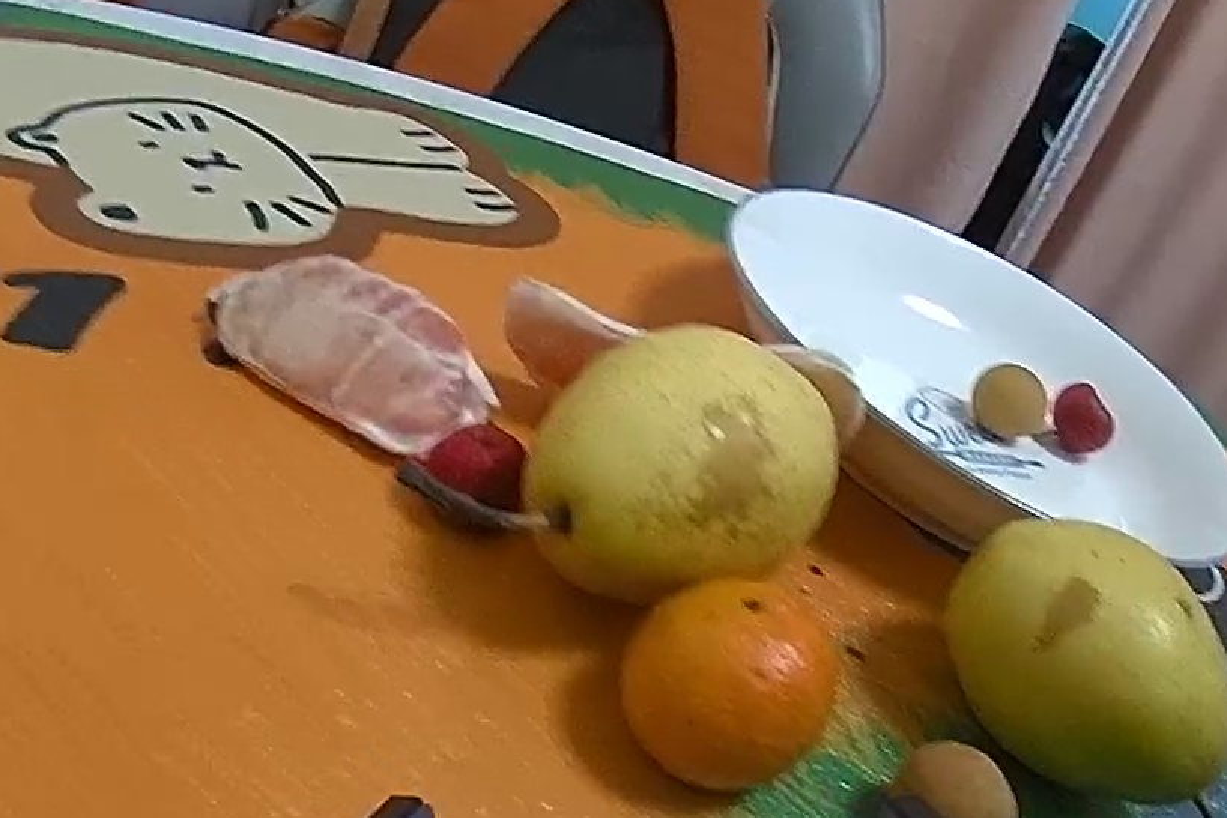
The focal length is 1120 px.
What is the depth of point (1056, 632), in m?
0.237
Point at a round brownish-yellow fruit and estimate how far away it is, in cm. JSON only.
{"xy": [1092, 660], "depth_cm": 23.3}
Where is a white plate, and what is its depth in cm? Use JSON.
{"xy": [916, 307], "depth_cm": 42.4}
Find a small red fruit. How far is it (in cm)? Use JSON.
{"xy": [1084, 423], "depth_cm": 39.5}
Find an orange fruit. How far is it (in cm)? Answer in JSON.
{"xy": [725, 674], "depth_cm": 21.0}
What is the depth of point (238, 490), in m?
0.238
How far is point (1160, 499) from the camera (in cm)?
37.9
